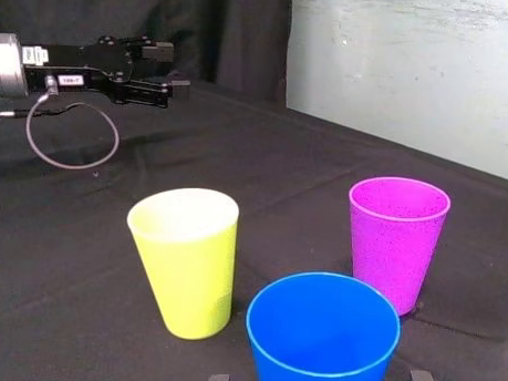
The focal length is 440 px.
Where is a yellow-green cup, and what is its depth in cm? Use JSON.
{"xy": [188, 297], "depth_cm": 25.5}
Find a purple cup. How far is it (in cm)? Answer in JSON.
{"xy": [400, 257], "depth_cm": 26.7}
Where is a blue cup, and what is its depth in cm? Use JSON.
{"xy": [323, 329], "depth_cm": 22.0}
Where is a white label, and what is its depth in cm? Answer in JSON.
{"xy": [64, 80], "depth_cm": 41.0}
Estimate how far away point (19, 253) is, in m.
0.361
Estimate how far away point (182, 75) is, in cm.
91.2
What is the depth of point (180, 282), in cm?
24.7
